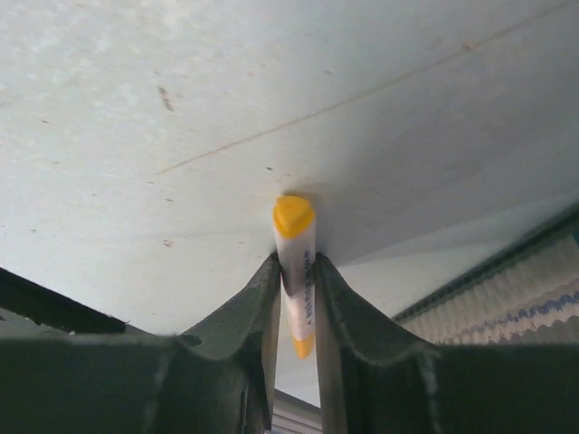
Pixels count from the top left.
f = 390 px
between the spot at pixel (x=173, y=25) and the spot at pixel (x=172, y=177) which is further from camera Of the spot at pixel (x=173, y=25) and the spot at pixel (x=172, y=177), the one with the larger depth is the spot at pixel (x=172, y=177).
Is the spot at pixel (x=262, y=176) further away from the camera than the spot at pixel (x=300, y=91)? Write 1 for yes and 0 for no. 1
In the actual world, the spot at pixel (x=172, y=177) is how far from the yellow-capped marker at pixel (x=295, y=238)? Straight-line distance, the spot at pixel (x=172, y=177) to the yellow-capped marker at pixel (x=295, y=238): 4.0 cm.
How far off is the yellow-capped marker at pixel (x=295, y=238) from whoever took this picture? The distance between the lens and the yellow-capped marker at pixel (x=295, y=238) is 11.9 cm.
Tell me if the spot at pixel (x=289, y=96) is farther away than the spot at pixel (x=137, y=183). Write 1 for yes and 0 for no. 0
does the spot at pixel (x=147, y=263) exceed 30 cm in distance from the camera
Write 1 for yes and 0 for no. 0
